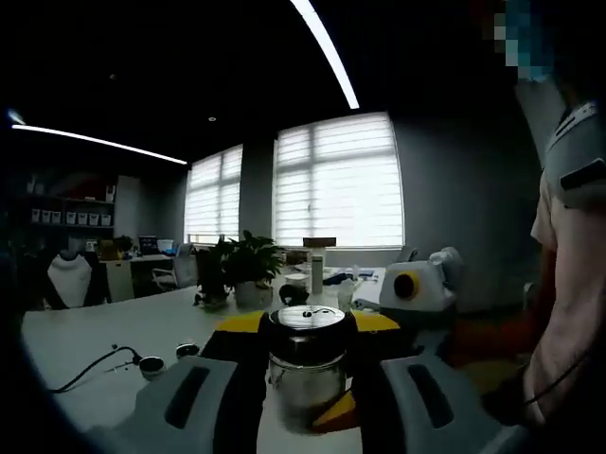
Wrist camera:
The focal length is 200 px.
the spot at pixel (169, 228) depth (m)	3.9
point-to-point distance the spot at pixel (169, 228)–the spot at pixel (402, 208) (m)	4.8
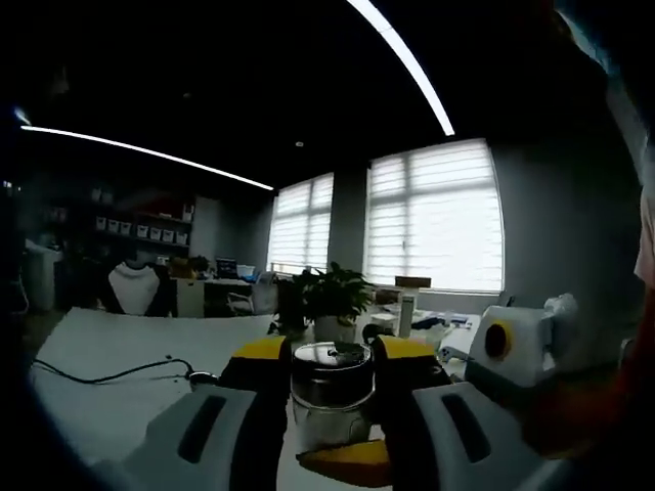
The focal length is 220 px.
the spot at pixel (303, 184) depth (m)	3.9
point-to-point distance the spot at pixel (303, 184)–the spot at pixel (349, 229) (m)	1.5
